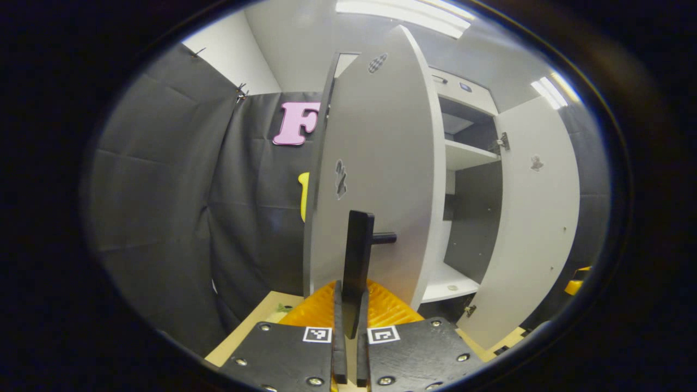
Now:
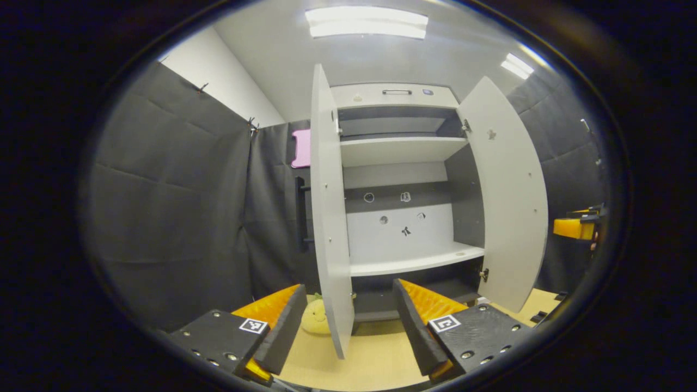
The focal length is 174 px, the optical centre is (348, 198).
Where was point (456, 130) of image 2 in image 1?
[485, 141]
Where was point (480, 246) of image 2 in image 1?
[474, 280]
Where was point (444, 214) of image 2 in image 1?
[442, 232]
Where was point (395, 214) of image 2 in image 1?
hidden
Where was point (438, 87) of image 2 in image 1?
[477, 86]
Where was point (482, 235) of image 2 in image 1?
[482, 270]
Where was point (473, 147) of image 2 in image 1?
[505, 169]
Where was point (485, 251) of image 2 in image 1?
[479, 288]
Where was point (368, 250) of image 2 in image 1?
hidden
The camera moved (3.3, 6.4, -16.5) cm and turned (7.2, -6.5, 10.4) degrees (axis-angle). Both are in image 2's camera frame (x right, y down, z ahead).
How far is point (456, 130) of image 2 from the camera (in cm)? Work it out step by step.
In image 1: (485, 141)
Lens distortion: too large to triangulate
Depth by eye ≈ 56.2 cm
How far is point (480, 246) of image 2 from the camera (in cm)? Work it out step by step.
In image 1: (474, 280)
Lens distortion: too large to triangulate
Depth by eye ≈ 49.9 cm
